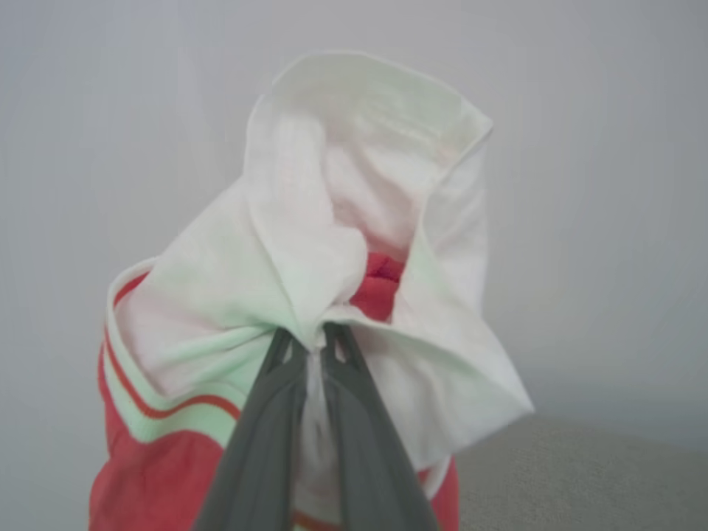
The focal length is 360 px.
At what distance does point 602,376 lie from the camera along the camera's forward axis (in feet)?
1.80

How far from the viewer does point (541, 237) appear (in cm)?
47.3

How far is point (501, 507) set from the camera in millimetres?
377

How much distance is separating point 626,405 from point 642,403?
0.02 metres

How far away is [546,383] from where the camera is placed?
583 mm

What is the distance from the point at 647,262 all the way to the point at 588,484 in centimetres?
24.9

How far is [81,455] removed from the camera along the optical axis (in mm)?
442

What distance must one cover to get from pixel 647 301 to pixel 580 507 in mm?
256

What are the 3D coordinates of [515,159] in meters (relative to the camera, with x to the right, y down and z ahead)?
(0.180, -0.119, 0.419)

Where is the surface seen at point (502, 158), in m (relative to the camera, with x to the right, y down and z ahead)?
(0.169, -0.123, 0.427)

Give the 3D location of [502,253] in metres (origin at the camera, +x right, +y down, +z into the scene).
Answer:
(0.198, -0.017, 0.507)

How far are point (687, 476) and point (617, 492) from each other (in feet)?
0.28

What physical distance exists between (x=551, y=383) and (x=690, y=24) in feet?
1.55

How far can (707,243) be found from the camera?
1.331ft

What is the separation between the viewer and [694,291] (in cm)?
44.3

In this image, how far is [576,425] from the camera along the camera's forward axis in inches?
17.82

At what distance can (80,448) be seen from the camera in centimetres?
44.1

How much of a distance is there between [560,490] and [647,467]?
0.348ft
